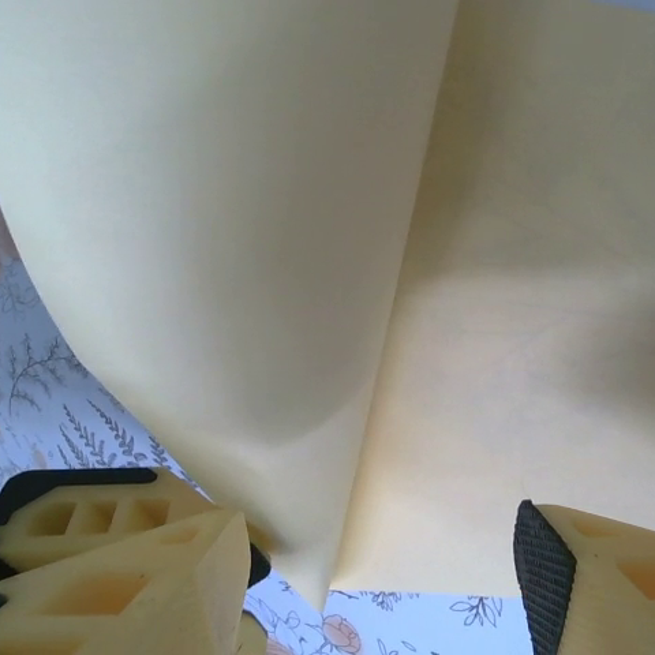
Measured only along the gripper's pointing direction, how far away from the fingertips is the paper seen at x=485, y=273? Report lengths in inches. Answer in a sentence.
Ignoring sideways offset, the paper seen at x=485, y=273 is ahead of the fingertips along the tool axis by 1.6 inches.
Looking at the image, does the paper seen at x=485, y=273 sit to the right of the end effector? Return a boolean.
True
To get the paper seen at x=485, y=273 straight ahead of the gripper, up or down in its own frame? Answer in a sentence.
In the tool frame, the vertical direction toward the paper seen at x=485, y=273 is up.
